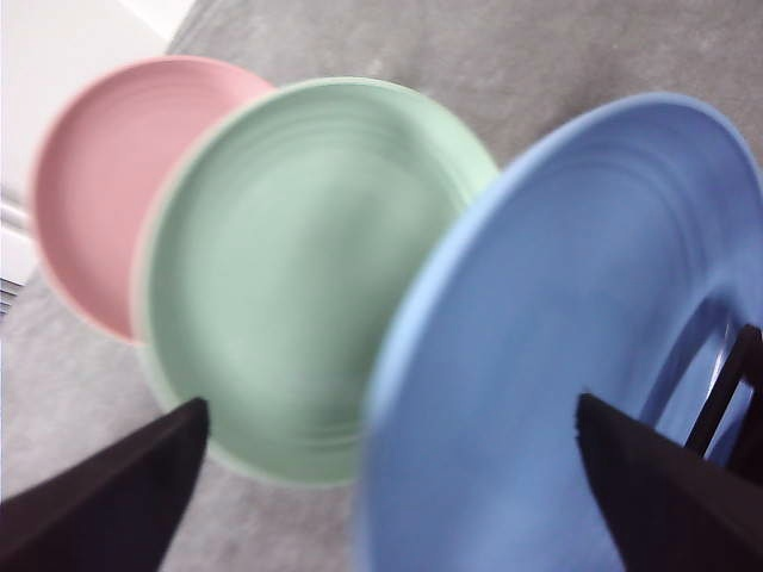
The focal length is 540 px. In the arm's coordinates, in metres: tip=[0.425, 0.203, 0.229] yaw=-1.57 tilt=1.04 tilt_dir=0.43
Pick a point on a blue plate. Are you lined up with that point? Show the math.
Blue plate: pixel (602, 271)
Going straight down, the gripper lands at: (395, 413)
Gap right in the image ≈ 0.039 m
Gap up in the image ≈ 0.059 m
Image right, in the arm's axes = (cos(yaw), sin(yaw)) = (cos(-1.57), sin(-1.57)) = (0.001, -1.000)
Image up, in the arm's axes = (-sin(yaw), cos(yaw)) = (1.000, 0.001)
Move = gap right · image right + gap up · image up = 0.039 · (0.001, -1.000) + 0.059 · (1.000, 0.001) = (0.059, -0.039) m
Target = tip + move = (0.425, 0.203) + (0.059, -0.039) = (0.484, 0.164) m
Distance to move = √(0.059² + (-0.039)²) = 0.071 m
Lined up (within 0.02 m)? 0.071 ≥ 0.02, so no
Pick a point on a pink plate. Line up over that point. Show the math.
Pink plate: pixel (112, 145)
Going straight down, the gripper lands at: (395, 413)
Gap right in the image ≈ -0.234 m
Gap up in the image ≈ 0.221 m
Image right, in the arm's axes = (cos(yaw), sin(yaw)) = (cos(-1.57), sin(-1.57)) = (0.001, -1.000)
Image up, in the arm's axes = (-sin(yaw), cos(yaw)) = (1.000, 0.001)
Move = gap right · image right + gap up · image up = -0.234 · (0.001, -1.000) + 0.221 · (1.000, 0.001) = (0.221, 0.234) m
Target = tip + move = (0.425, 0.203) + (0.221, 0.234) = (0.646, 0.437) m
Distance to move = √(0.221² + 0.234²) = 0.322 m
Lined up before moving (within 0.02 m)? 0.322 ≥ 0.02, so no
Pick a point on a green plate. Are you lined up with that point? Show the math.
Green plate: pixel (298, 221)
Going straight down, the gripper lands at: (395, 413)
Gap right in the image ≈ -0.089 m
Gap up in the image ≈ 0.121 m
Image right, in the arm's axes = (cos(yaw), sin(yaw)) = (cos(-1.57), sin(-1.57)) = (0.001, -1.000)
Image up, in the arm's axes = (-sin(yaw), cos(yaw)) = (1.000, 0.001)
Move = gap right · image right + gap up · image up = -0.089 · (0.001, -1.000) + 0.121 · (1.000, 0.001) = (0.121, 0.089) m
Target = tip + move = (0.425, 0.203) + (0.121, 0.089) = (0.546, 0.292) m
Distance to move = √(0.121² + 0.089²) = 0.150 m
Lined up (within 0.02 m)? 0.150 ≥ 0.02, so no
